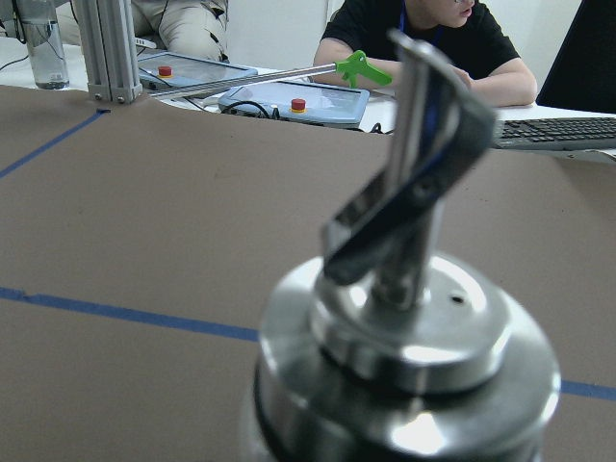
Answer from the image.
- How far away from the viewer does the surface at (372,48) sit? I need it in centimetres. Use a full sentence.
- The surface at (372,48) lies at roughly 119.9cm from the camera.
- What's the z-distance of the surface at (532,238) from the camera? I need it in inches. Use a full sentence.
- From the viewpoint of this photo, the surface at (532,238) is 16.8in away.
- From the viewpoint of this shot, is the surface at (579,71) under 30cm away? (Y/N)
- N.
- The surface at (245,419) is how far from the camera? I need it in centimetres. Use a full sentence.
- The surface at (245,419) has a depth from the camera of 24.2cm.
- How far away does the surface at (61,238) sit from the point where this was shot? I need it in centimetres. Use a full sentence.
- The distance between the lens and the surface at (61,238) is 36.5cm.
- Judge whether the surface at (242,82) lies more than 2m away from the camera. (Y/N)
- N.
